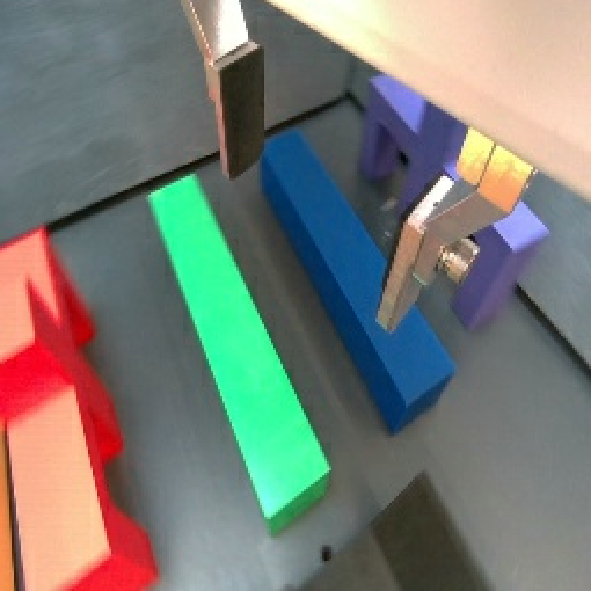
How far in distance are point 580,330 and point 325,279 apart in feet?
0.58

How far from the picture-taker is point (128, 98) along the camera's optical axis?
0.31m

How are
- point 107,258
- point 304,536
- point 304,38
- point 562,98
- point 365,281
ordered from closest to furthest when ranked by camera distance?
point 562,98
point 304,536
point 365,281
point 107,258
point 304,38

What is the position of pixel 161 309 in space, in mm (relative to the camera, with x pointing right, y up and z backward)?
(-102, -8, -272)

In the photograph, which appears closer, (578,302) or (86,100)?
(578,302)

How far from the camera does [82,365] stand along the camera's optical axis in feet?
0.65

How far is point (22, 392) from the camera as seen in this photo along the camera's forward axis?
0.16 meters

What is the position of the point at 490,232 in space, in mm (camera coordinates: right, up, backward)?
(120, 29, -225)

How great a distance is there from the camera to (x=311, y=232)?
0.849 feet

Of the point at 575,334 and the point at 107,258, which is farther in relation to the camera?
the point at 107,258

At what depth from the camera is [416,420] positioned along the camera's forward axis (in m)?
0.24

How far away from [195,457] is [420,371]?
14.1cm

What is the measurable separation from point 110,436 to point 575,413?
11.58 inches

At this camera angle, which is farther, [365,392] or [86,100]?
[86,100]

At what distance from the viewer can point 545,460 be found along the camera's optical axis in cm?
22.6

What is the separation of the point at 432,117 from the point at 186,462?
232 millimetres

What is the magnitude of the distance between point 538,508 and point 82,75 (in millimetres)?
403

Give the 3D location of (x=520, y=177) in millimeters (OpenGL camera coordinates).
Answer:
(56, 22, -91)

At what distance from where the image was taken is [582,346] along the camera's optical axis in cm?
24.9

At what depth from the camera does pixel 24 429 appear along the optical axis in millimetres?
161

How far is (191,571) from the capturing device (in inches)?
7.69

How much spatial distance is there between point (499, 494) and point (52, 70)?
0.40m

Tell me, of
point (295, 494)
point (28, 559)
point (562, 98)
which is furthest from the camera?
point (295, 494)
